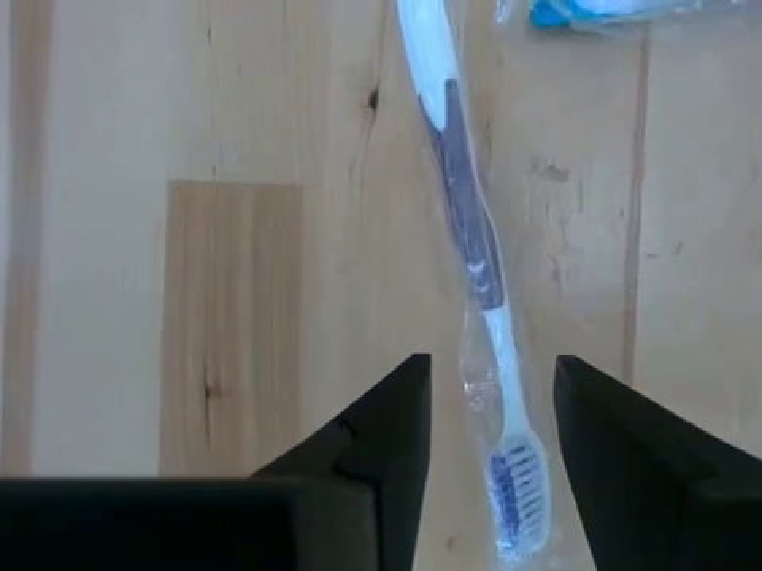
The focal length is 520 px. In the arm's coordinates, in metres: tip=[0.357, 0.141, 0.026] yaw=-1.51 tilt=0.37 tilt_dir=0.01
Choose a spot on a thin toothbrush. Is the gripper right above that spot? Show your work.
Thin toothbrush: at (516, 470)
Spot straight below the gripper: (479, 354)
Error right in the picture ≈ 0.011 m
Error up in the picture ≈ -0.034 m
Picture right, in the arm's axes = (cos(yaw), sin(yaw)) = (cos(-1.51), sin(-1.51)) = (0.061, -0.998)
Picture up, in the arm's axes = (-sin(yaw), cos(yaw)) = (0.998, 0.061)
Move = error right × picture right + error up × picture up = 0.011 × (0.061, -0.998) + (-0.034) × (0.998, 0.061) = (-0.033, -0.013) m
Target = tip + move = (0.357, 0.141) + (-0.033, -0.013) = (0.324, 0.128) m
Length of the move = √((-0.033)² + (-0.013)²) = 0.035 m
Lined up (within 0.02 m)? 0.035 ≥ 0.02, so no
